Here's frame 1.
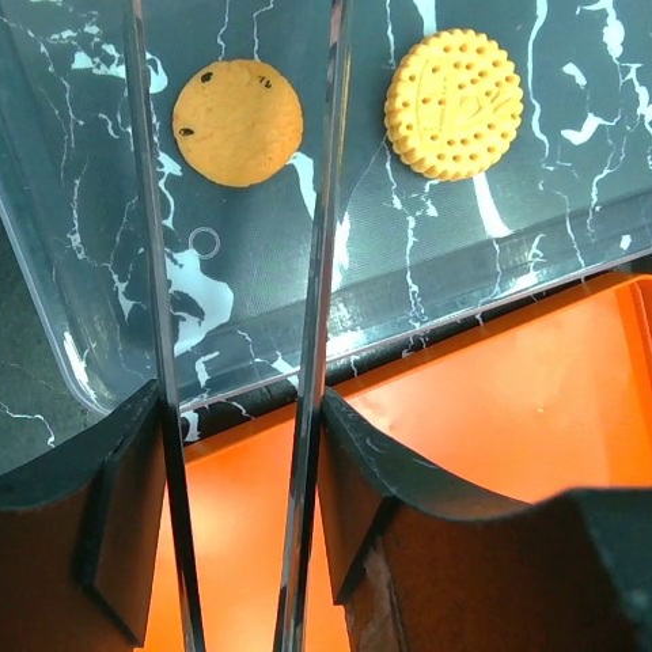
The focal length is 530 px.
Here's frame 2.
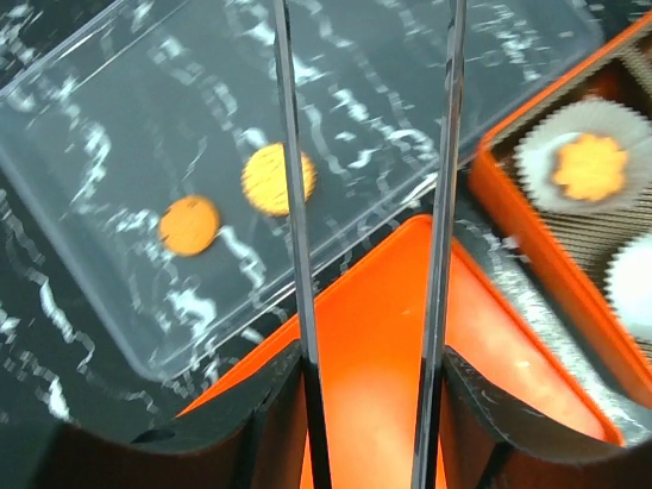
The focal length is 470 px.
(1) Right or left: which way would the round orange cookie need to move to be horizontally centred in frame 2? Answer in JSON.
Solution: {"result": "right"}
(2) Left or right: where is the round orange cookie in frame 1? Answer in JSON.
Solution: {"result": "right"}
